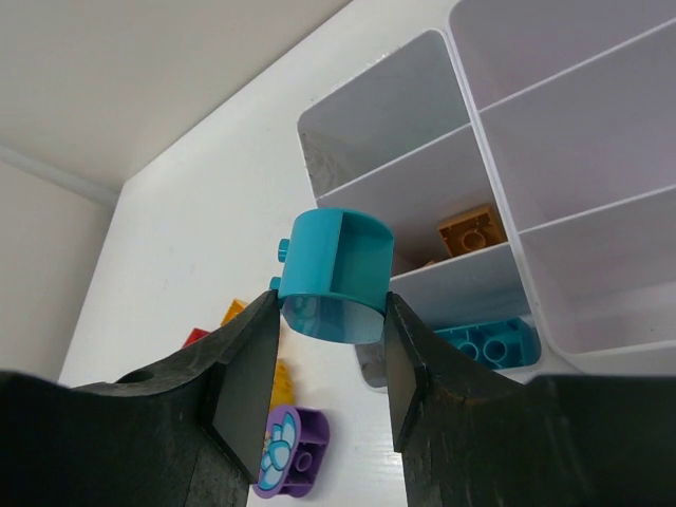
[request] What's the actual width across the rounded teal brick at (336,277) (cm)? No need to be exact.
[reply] 4 centimetres
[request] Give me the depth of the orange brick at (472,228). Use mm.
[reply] 233 millimetres
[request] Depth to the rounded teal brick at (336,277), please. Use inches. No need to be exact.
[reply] 5 inches
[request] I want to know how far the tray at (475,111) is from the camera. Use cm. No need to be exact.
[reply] 18 centimetres
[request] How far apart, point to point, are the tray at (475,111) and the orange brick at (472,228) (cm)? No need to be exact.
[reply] 8 centimetres
